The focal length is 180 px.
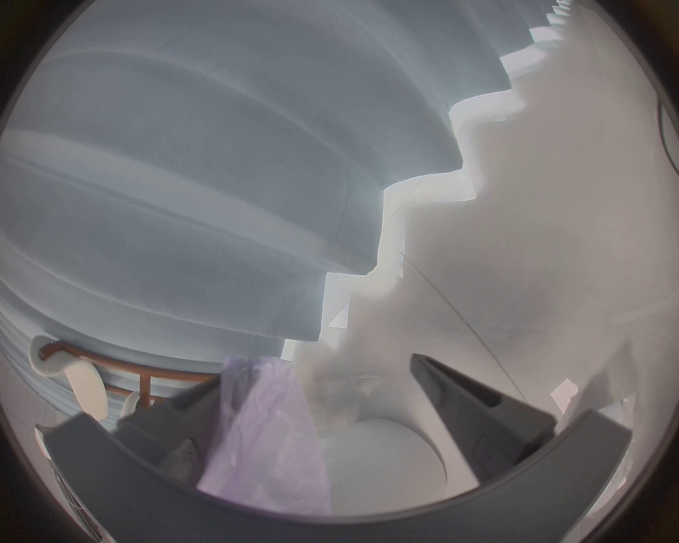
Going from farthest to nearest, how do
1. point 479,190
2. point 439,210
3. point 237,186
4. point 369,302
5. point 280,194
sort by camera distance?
1. point 369,302
2. point 439,210
3. point 479,190
4. point 280,194
5. point 237,186

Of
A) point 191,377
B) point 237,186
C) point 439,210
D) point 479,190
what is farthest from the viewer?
point 191,377

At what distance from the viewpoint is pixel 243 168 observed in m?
0.15

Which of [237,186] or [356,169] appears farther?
[356,169]

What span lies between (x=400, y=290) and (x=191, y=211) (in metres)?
0.30

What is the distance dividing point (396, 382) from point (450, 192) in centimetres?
29.6

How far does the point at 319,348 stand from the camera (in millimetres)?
390

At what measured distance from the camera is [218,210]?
0.504ft

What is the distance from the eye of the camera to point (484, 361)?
0.16 metres

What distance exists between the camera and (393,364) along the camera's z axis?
0.25 metres

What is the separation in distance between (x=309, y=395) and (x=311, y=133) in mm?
497

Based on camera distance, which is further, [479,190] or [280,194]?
[479,190]

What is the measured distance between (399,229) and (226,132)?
284 mm

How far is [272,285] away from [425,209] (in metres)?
0.28

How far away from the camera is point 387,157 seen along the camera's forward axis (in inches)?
9.10

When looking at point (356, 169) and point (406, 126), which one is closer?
point (406, 126)

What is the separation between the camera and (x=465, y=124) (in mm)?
229

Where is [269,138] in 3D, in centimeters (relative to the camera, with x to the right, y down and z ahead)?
(-7.8, -15.0, 17.1)

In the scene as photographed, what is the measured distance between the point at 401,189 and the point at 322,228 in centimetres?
18.7

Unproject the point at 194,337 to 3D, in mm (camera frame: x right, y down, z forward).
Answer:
(-321, 144, 331)

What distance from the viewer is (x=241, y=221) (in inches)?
6.81

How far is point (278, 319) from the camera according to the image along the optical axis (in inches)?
11.75

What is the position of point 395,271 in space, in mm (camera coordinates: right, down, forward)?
(92, -2, 293)
